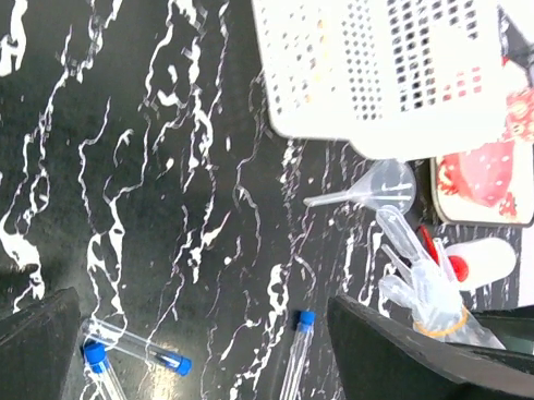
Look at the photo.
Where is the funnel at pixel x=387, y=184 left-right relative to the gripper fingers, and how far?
Right by 0.173 metres
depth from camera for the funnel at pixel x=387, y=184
0.413 metres
